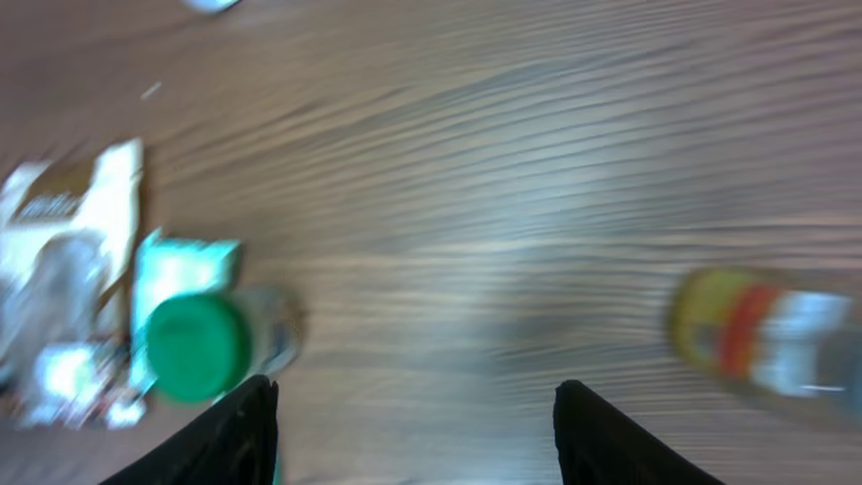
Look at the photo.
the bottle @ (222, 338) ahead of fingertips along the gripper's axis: 13.3 cm
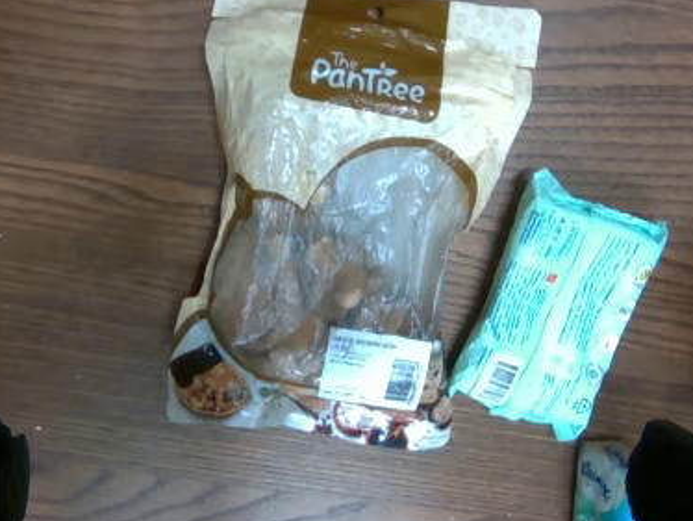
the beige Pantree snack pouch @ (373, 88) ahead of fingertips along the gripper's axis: 21.2 cm
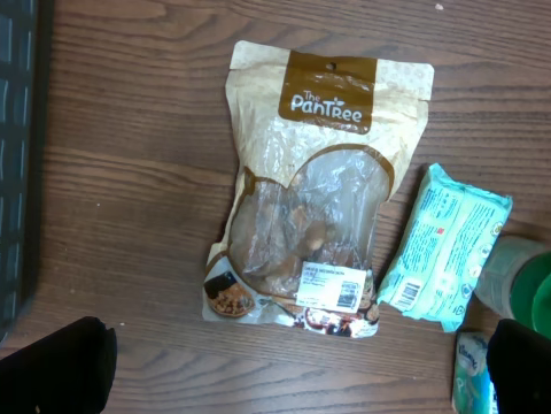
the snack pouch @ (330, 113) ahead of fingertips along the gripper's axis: 21.0 cm
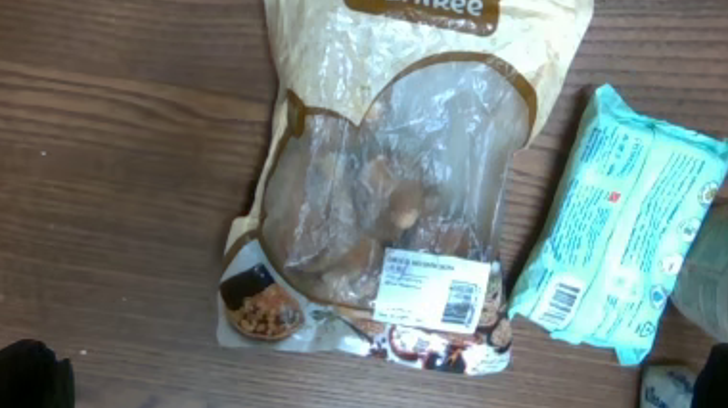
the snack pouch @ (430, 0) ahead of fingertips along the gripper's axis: 21.0 cm
